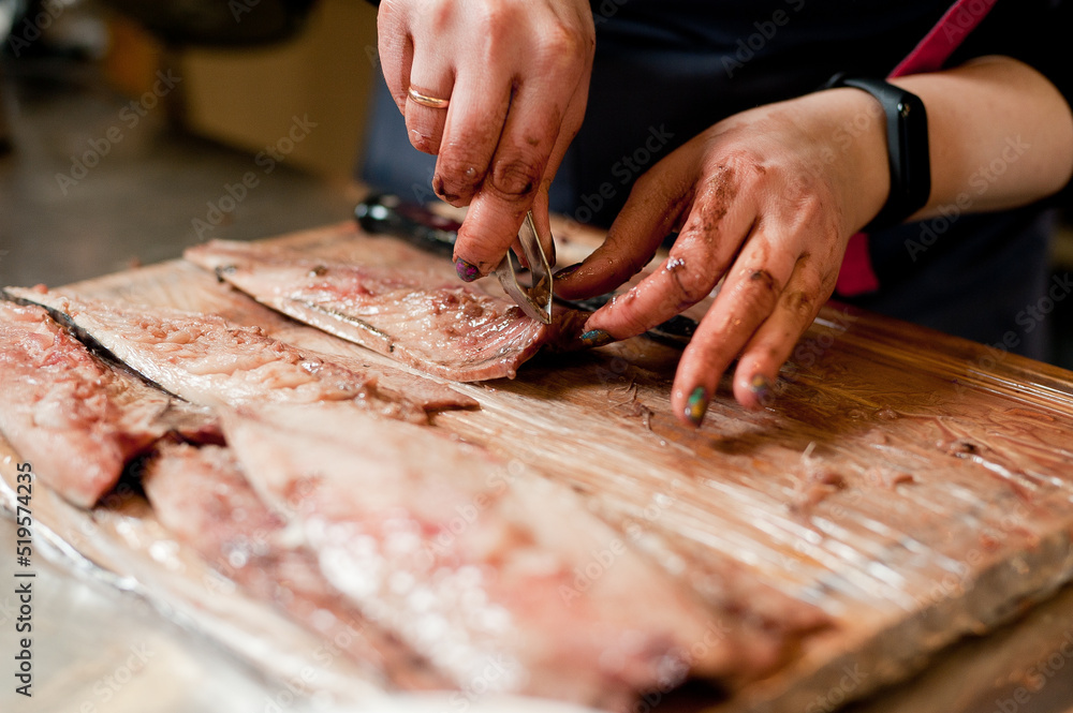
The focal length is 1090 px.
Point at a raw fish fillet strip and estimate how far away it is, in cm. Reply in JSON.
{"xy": [393, 308], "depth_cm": 51.8}
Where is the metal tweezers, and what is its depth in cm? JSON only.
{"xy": [537, 269], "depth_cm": 48.1}
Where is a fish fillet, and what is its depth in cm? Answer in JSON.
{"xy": [215, 355], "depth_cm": 46.1}
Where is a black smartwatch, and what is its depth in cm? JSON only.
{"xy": [898, 148], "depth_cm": 51.5}
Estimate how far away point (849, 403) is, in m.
0.472
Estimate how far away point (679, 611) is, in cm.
33.5
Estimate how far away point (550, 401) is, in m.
0.468
